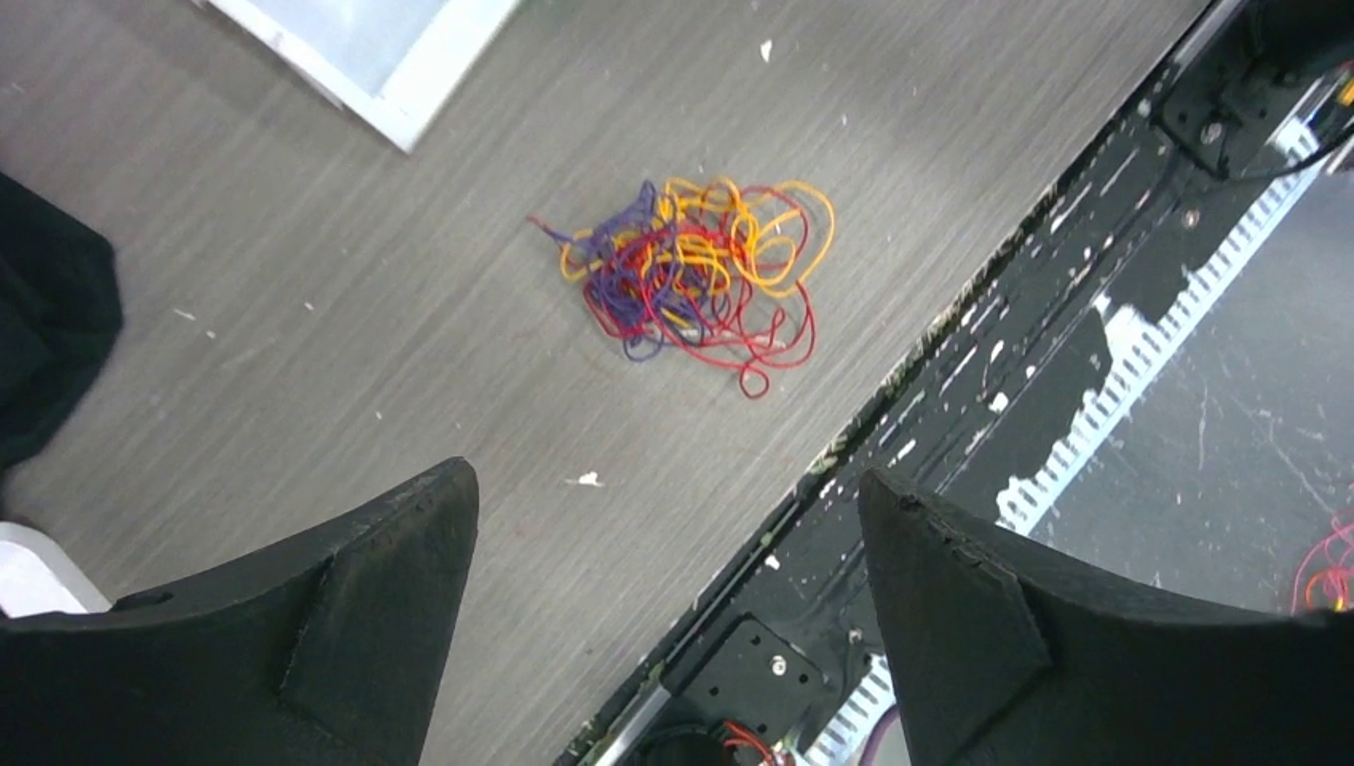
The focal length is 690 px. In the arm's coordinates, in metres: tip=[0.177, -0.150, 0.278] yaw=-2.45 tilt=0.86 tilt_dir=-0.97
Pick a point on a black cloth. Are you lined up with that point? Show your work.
Black cloth: at (58, 278)
Spot straight below the gripper: (624, 409)
Offset right in the picture ≈ -0.299 m
Offset up in the picture ≈ 0.071 m
Picture right, in the arm's axes = (cos(yaw), sin(yaw)) = (cos(-2.45), sin(-2.45)) = (-0.770, -0.638)
Picture up, in the arm's axes = (-sin(yaw), cos(yaw)) = (0.638, -0.770)
Move = offset right * picture right + offset up * picture up = -0.299 * (-0.770, -0.638) + 0.071 * (0.638, -0.770) = (0.276, 0.136) m
New position = tip + move = (0.177, -0.150) + (0.276, 0.136) = (0.453, -0.014) m
Length of the move = sqrt(0.276^2 + 0.136^2) = 0.308 m
Lined up (within 0.02 m)? 0.308 >= 0.02, so no
